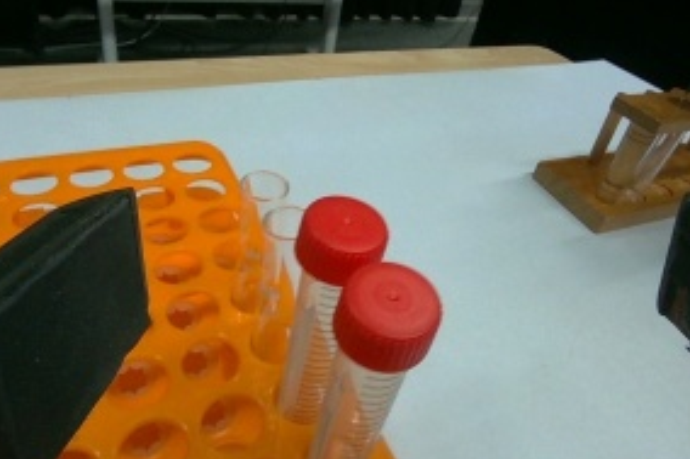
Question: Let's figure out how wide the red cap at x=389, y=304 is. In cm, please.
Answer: Edge to edge, the red cap at x=389, y=304 spans 2 cm.

